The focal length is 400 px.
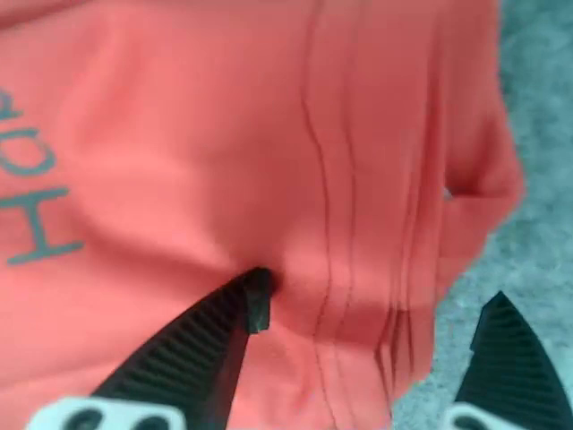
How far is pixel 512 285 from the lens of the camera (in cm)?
13.0

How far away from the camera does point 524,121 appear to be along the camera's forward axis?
0.103 metres

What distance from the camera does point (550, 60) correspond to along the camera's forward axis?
9.6cm

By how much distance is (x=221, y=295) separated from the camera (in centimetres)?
11.5

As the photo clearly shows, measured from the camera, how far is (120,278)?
0.450ft

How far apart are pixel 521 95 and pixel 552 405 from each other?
7.1 cm

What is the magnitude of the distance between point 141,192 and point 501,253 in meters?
0.113

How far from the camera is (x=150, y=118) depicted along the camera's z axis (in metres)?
0.120

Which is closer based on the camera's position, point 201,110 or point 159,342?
point 159,342

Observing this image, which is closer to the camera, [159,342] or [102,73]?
[159,342]

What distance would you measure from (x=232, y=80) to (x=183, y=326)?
68mm

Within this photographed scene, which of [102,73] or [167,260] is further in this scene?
[167,260]

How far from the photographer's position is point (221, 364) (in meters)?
0.092

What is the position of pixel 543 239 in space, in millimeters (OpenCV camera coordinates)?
(73, 7, 120)

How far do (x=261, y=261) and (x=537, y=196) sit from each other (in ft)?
0.276

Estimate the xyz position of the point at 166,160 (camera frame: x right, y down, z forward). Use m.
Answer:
(-0.039, -0.017, 0.124)

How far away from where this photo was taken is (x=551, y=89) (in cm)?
9.9
